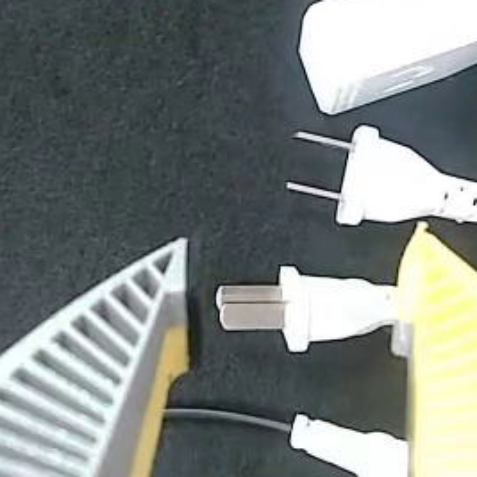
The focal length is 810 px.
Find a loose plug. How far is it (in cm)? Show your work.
Pixel: (399, 184)
Endpoints: (394, 143), (394, 222)
Size in pixels = 222 − 143 = 79 px
True size ≈ 1.9 cm
Distance from the camera = focal length × true size ÷ size in pixels = 810 × 1.9 ÷ 79 = 19.5 cm
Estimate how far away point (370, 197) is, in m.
0.193
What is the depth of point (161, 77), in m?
0.211
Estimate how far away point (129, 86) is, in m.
0.210
